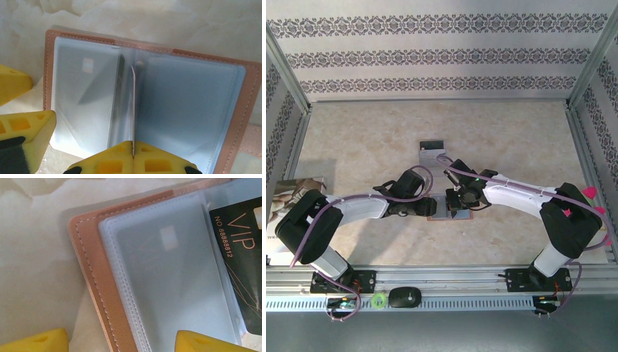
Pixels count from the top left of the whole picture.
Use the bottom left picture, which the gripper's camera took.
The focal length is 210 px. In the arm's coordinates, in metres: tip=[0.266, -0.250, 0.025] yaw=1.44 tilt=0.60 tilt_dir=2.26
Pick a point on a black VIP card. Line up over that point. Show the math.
Black VIP card: at (260, 272)
Spot straight below the gripper: (114, 334)
Error right in the picture ≈ 0.067 m
Error up in the picture ≈ 0.029 m
Picture right, in the arm's axes = (cos(yaw), sin(yaw)) = (cos(1.44), sin(1.44)) = (0.130, 0.991)
Picture up, in the arm's axes = (-sin(yaw), cos(yaw)) = (-0.991, 0.130)
Move = error right × picture right + error up × picture up = 0.067 × (0.130, 0.991) + 0.029 × (-0.991, 0.130) = (-0.020, 0.070) m
Goal = tip + move = (0.266, -0.250) + (-0.020, 0.070) = (0.246, -0.180) m
Distance to move = √((-0.020)² + 0.070²) = 0.073 m
Already lined up (within 0.02 m)? 0.073 ≥ 0.02, so no
